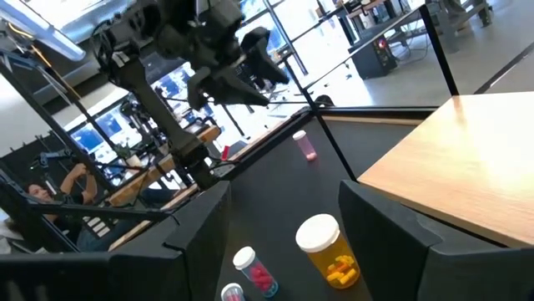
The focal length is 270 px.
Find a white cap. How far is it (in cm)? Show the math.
Location: (318, 232)
Endpoints: (298, 245), (335, 221)
Size in the image = √((335 - 298)² + (245 - 221)²) = 44 px
Real size ≈ 4.3 cm
Depth = focal length × real size / size in the image = 270 × 4.3 / 44 = 26.4 cm
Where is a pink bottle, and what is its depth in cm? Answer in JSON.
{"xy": [299, 137], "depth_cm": 58.9}
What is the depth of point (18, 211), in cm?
59.4
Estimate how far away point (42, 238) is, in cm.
61.5
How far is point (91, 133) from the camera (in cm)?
314.4
